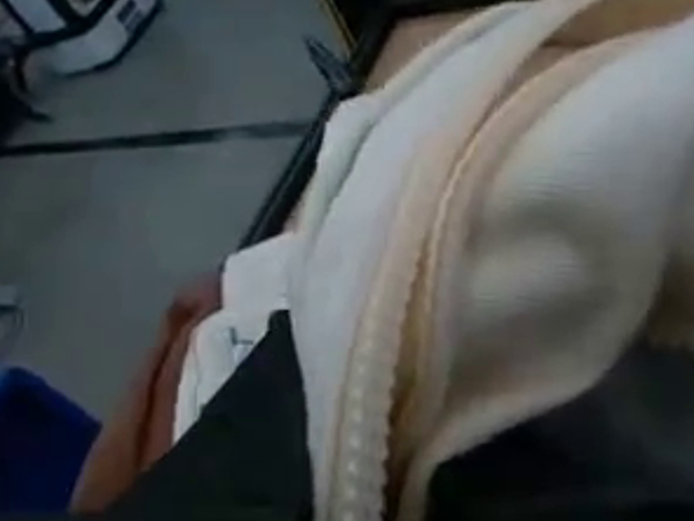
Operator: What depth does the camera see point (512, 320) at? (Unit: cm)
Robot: Point (512, 320) sits about 8 cm away.
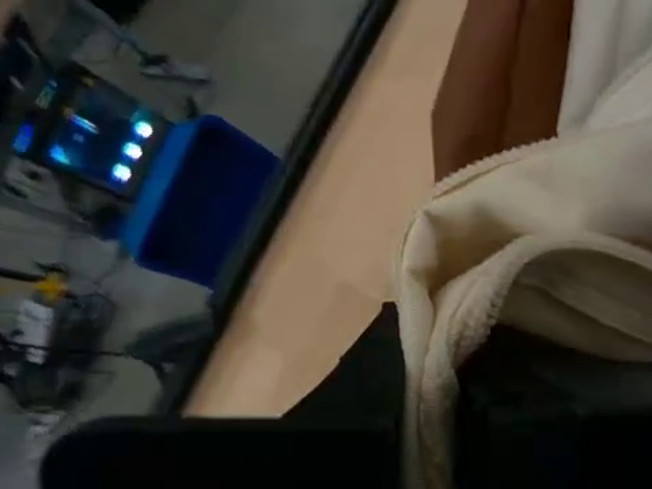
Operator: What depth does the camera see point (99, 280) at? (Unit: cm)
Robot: Point (99, 280) sits about 248 cm away.
